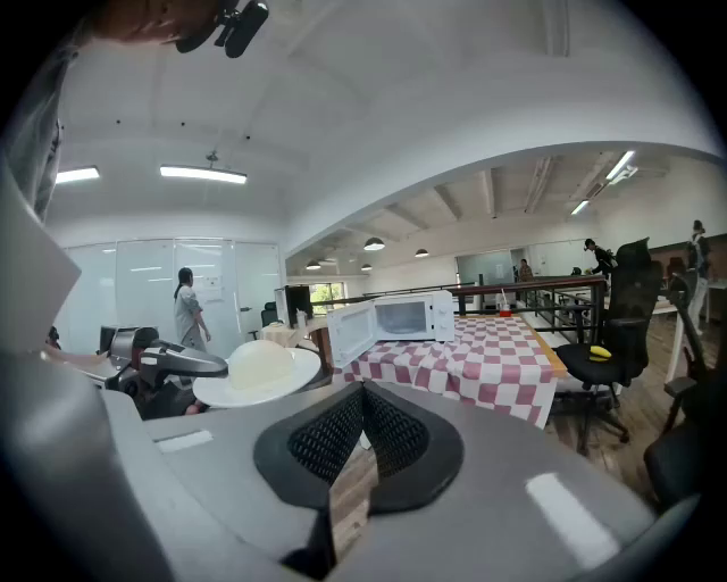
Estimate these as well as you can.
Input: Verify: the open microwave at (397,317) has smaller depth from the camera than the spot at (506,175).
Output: Yes
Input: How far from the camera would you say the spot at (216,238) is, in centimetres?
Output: About 254.2cm
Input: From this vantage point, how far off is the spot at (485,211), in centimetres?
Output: About 471.9cm
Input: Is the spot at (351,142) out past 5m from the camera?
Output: No
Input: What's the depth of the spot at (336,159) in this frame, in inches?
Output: About 93.4in
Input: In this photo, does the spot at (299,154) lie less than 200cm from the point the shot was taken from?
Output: No
